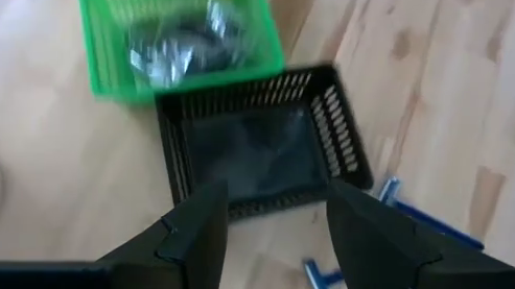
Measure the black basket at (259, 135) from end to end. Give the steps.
Actual size: about 15.5 cm
Edge pixels: (166, 164), (355, 126)
Size in the image = sqrt((355 - 166)^2 + (164 - 126)^2) = 193 px
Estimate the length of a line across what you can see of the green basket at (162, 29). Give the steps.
Actual size: about 15.1 cm
Edge pixels: (84, 39), (271, 17)
Size in the image = sqrt((271 - 84)^2 + (39 - 17)^2) = 188 px
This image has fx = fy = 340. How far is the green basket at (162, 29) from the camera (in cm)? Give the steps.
Depth = focal length * actual size / size in the image = 340 * 15.1 / 188 = 27.3 cm
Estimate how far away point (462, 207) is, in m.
0.336
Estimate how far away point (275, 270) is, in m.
0.291
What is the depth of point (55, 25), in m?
0.314
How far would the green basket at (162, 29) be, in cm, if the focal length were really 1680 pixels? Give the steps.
Depth = focal length * actual size / size in the image = 1680 * 15.1 / 188 = 134.9 cm
